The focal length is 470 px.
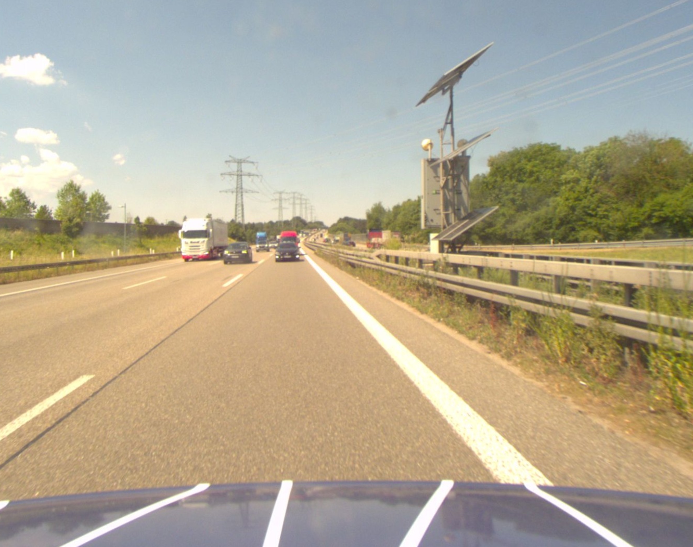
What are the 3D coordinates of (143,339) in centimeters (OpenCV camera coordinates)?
(-370, 120, 822)

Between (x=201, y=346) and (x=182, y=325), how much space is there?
88.6 inches

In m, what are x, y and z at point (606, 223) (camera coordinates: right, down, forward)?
(32.18, -6.49, 64.28)

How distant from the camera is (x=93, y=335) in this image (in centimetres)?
852

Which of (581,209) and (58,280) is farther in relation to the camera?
(581,209)

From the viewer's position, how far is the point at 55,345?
774 cm

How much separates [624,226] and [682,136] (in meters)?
19.1

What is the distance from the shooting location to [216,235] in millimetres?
43735

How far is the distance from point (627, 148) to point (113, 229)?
244 feet

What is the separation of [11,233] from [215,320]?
5517cm

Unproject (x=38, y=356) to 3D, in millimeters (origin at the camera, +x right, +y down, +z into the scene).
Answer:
(-4865, 1318, 6971)

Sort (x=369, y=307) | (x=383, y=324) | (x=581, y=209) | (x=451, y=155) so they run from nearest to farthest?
1. (x=383, y=324)
2. (x=369, y=307)
3. (x=451, y=155)
4. (x=581, y=209)

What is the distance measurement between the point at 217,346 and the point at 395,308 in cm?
508

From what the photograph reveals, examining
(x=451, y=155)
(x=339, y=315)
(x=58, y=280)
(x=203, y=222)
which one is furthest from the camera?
(x=203, y=222)

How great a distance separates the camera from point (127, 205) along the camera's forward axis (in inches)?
1985

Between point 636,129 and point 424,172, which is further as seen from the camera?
point 636,129

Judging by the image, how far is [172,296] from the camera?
1465cm

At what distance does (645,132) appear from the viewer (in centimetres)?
6052

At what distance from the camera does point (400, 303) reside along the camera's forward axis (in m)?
12.0

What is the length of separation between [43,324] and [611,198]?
229 ft

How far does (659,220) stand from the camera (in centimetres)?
5681

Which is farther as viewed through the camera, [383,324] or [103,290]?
[103,290]

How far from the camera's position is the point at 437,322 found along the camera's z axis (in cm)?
929
